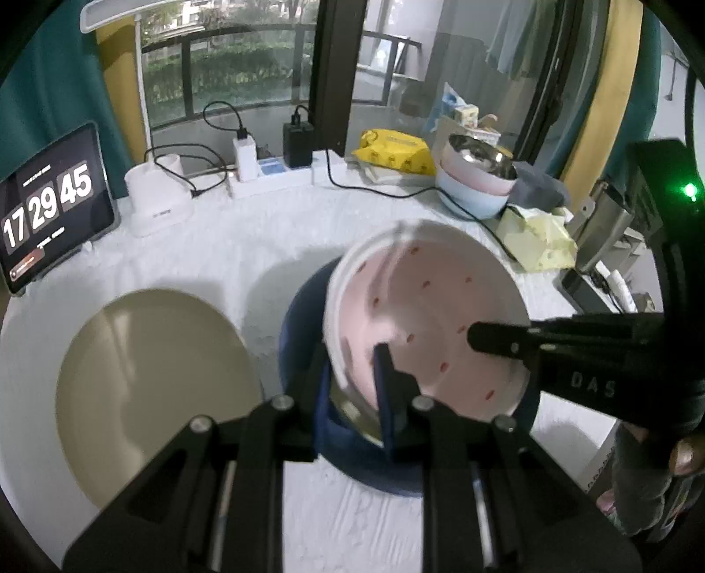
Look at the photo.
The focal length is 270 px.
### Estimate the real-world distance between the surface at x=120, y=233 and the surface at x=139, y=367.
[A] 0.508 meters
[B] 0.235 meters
B

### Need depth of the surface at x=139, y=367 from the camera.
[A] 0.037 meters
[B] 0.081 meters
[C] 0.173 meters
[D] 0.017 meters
C

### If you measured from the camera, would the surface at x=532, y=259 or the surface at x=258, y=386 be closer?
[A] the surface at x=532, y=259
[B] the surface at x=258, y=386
B

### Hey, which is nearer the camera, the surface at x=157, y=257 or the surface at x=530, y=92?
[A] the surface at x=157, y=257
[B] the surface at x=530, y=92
A

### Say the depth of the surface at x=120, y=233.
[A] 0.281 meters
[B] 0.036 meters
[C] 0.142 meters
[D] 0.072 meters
A

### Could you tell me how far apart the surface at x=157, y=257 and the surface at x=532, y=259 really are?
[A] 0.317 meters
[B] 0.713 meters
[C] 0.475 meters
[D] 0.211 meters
C

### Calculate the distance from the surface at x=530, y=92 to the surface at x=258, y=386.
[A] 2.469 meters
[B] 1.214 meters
B

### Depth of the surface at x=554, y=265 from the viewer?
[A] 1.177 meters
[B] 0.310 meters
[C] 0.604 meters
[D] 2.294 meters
B

